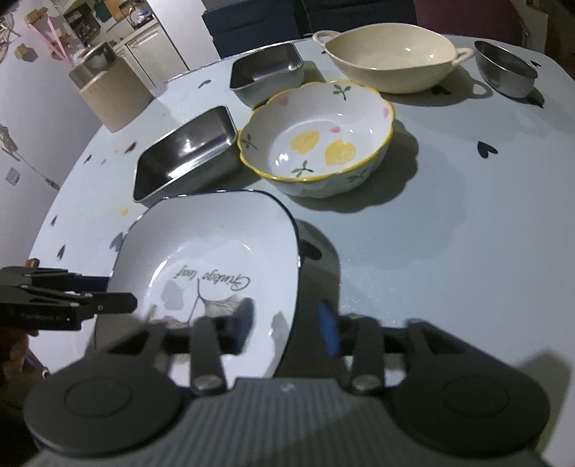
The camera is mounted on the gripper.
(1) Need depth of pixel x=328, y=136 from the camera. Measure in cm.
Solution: 26
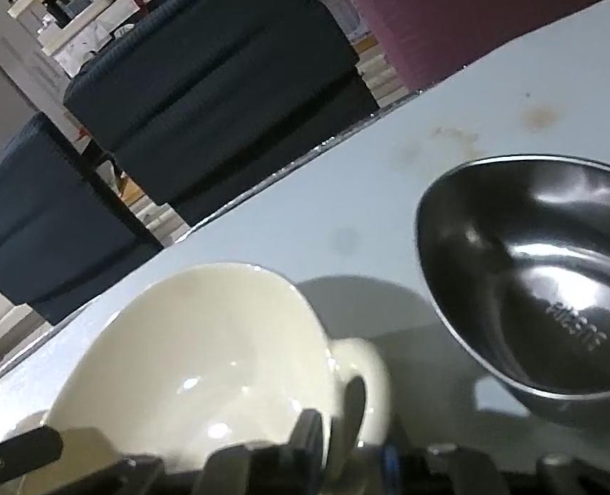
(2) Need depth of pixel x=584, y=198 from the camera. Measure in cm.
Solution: 19
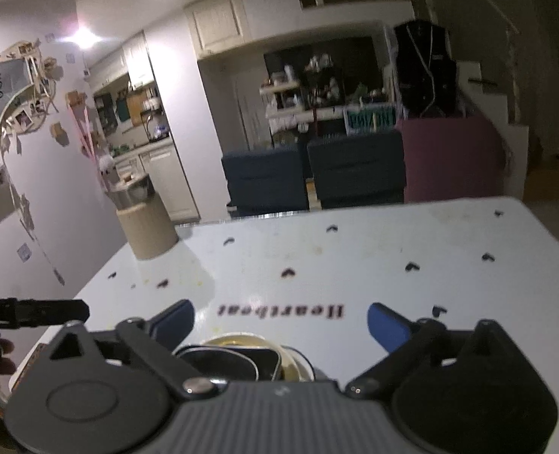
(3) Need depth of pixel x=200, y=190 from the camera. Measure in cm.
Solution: 238
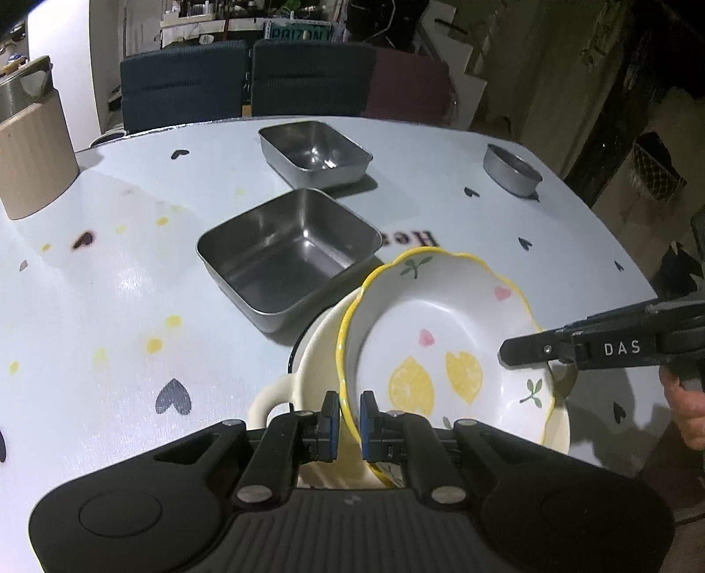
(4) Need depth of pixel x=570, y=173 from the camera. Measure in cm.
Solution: 205
